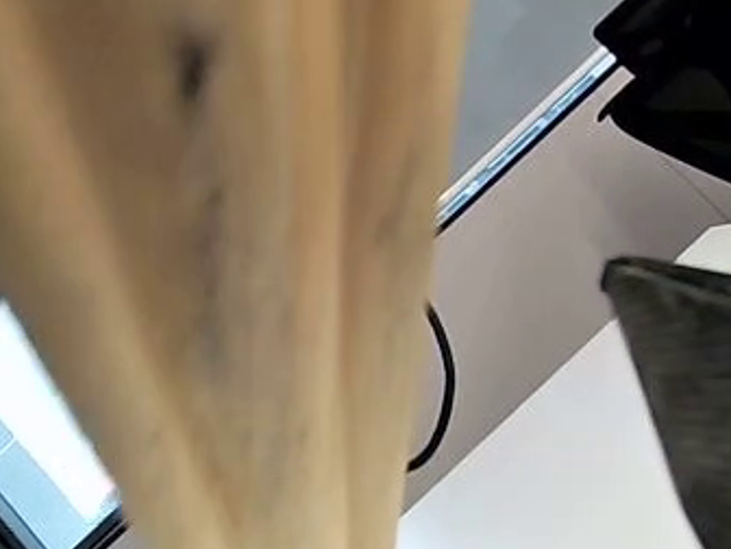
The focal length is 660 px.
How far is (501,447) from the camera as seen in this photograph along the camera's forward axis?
828 mm

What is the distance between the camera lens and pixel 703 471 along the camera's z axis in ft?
0.268

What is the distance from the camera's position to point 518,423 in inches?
33.37

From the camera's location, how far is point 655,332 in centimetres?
8.8

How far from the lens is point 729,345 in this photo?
0.074 meters

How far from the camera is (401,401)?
0.107 meters

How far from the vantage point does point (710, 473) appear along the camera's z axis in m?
0.080

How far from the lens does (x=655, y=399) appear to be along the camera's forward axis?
0.092m
